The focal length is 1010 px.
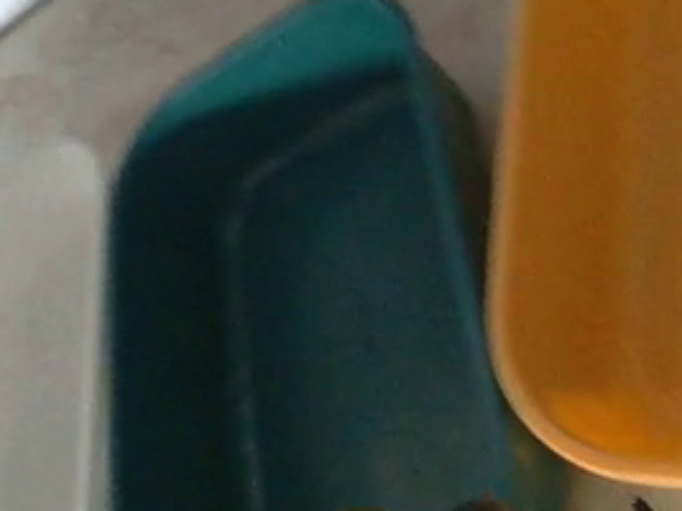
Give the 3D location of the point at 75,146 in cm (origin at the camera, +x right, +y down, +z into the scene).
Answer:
(-12.5, -5.2, 47.8)

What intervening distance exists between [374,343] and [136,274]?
10.6cm

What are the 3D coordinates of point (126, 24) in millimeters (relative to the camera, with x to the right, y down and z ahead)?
(-131, -141, 610)

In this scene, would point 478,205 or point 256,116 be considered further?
point 256,116

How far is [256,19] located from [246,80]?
0.11 metres

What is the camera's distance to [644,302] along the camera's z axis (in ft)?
1.10

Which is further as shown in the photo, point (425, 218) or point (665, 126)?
point (425, 218)

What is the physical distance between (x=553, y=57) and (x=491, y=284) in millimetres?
85

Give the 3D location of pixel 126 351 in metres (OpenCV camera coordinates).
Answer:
(-0.085, 0.038, 0.409)

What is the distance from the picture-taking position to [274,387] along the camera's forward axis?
432mm

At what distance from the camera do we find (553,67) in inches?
13.00

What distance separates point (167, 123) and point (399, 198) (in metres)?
0.11

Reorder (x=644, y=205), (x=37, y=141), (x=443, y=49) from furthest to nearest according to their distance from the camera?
1. (x=37, y=141)
2. (x=443, y=49)
3. (x=644, y=205)

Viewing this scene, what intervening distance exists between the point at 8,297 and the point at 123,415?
19.8cm

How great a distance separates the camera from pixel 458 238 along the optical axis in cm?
31.4

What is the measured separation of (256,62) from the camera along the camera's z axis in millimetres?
424

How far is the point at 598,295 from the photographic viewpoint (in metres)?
0.33

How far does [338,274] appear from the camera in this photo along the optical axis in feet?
1.41

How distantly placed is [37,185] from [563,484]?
0.31 m

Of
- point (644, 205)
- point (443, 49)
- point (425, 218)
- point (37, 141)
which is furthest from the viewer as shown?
point (37, 141)

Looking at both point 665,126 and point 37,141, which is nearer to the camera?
point 665,126

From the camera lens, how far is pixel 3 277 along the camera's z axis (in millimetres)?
559

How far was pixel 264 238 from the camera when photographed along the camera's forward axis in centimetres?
46.4
